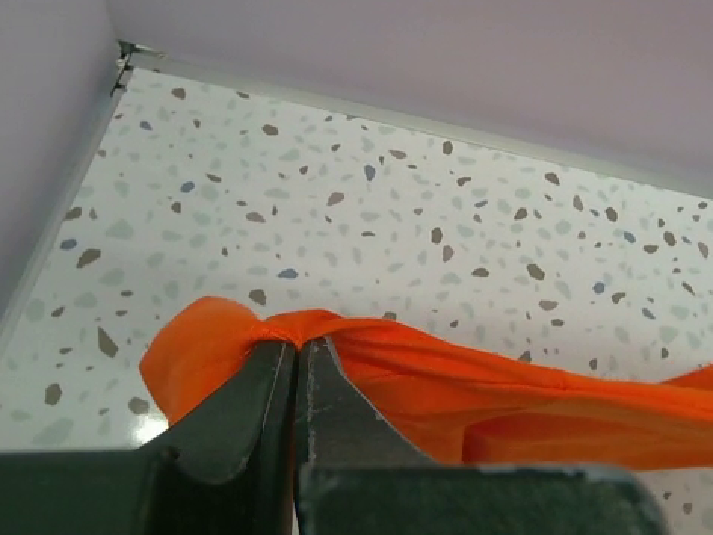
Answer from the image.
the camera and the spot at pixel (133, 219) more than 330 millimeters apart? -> Yes.
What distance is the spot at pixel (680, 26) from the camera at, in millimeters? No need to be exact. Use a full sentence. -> The spot at pixel (680, 26) has a depth from the camera of 558 millimeters.
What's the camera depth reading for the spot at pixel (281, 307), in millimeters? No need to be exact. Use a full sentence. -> Seen from the camera, the spot at pixel (281, 307) lies at a depth of 581 millimeters.
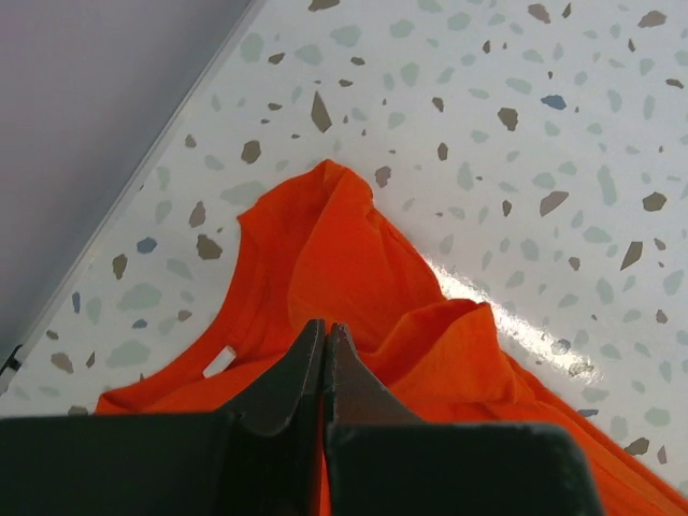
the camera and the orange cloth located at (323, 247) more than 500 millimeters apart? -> No.
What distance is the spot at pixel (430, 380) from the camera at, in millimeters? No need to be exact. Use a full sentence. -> The spot at pixel (430, 380) has a depth from the camera of 285 millimeters.
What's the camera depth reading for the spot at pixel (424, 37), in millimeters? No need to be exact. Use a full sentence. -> Seen from the camera, the spot at pixel (424, 37) lies at a depth of 328 millimeters.
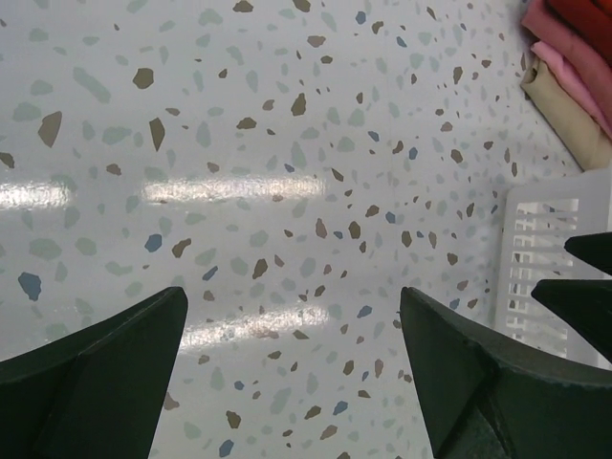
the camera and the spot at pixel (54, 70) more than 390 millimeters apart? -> No.
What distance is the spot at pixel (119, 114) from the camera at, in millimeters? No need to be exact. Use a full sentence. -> The spot at pixel (119, 114) has a depth from the camera of 295 millimeters.
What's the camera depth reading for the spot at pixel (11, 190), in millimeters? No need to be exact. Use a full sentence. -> Seen from the camera, the spot at pixel (11, 190) lies at a depth of 264 millimeters.
